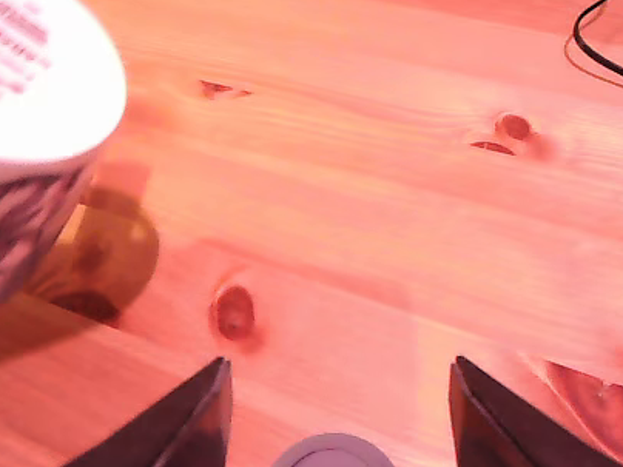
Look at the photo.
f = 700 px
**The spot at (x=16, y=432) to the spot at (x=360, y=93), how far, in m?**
0.213 metres

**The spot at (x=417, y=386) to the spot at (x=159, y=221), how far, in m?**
0.132 metres

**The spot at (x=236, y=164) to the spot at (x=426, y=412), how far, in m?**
0.146 metres

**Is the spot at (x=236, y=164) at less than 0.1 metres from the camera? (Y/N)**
N

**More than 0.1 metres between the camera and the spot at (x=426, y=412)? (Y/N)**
Y

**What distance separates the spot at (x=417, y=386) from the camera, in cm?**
23.9 centimetres

